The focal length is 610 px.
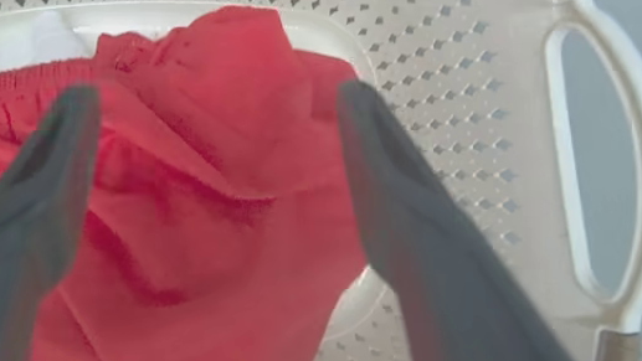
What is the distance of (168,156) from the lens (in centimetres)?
20.0

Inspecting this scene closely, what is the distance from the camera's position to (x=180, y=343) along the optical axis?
21.1 cm

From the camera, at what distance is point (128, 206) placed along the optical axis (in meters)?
0.202

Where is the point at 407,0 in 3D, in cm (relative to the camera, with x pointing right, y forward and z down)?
(4.2, 28.9, -8.5)

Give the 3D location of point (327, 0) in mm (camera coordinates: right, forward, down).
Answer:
(4, 314, -94)

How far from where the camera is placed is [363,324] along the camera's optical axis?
13.74 inches

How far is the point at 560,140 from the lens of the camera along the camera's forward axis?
0.801 ft

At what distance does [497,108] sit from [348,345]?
0.147 metres

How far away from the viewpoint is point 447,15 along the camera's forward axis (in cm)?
27.8

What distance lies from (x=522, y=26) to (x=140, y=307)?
0.178m

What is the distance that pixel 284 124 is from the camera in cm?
22.2

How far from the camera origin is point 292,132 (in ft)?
0.726

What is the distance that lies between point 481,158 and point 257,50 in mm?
117

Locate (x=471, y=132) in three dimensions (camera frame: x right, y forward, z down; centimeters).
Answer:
(6.7, 29.0, -2.3)

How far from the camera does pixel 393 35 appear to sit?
1.038ft
